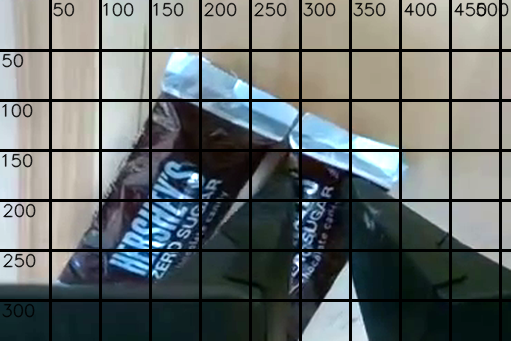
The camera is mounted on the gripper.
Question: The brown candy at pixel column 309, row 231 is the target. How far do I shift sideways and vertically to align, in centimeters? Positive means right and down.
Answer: -0.4, +0.7

